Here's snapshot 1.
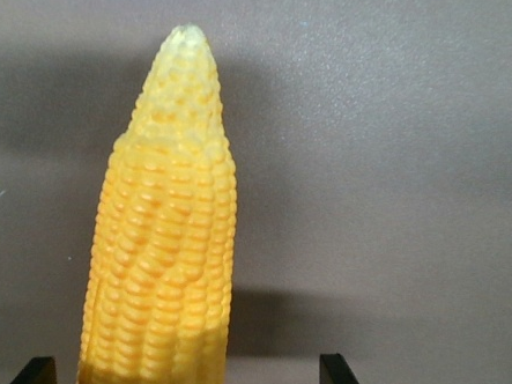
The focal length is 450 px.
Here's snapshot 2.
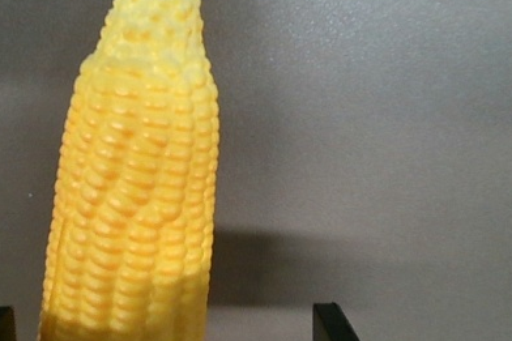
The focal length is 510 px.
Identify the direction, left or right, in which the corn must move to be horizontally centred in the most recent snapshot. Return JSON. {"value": "right"}
